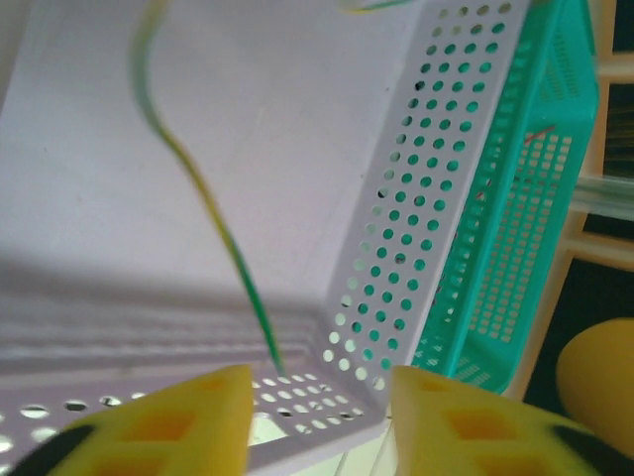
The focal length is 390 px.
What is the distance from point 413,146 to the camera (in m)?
0.296

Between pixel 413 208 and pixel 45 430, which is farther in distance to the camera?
pixel 413 208

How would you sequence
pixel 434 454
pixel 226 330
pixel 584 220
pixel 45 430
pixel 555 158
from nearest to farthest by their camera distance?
pixel 434 454 → pixel 45 430 → pixel 226 330 → pixel 555 158 → pixel 584 220

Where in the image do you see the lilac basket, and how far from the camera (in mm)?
(297, 129), 246 mm

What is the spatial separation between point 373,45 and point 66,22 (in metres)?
0.199

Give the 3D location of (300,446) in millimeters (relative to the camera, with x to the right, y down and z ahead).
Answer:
(-7, 106, 200)

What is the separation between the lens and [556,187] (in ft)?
1.484

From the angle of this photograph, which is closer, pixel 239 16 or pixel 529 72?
pixel 239 16

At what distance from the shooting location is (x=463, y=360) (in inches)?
17.60

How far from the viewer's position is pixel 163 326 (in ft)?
0.690

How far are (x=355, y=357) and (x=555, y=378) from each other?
42.9 cm

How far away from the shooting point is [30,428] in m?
0.143

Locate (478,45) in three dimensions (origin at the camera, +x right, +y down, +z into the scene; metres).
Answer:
(0.118, -0.140, 0.280)

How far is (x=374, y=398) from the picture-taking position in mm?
273

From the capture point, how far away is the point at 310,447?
0.202 meters

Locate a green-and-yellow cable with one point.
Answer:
(217, 221)

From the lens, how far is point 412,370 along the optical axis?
86 mm

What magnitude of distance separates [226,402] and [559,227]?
0.483 meters

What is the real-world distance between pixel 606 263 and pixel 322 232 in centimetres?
51.4
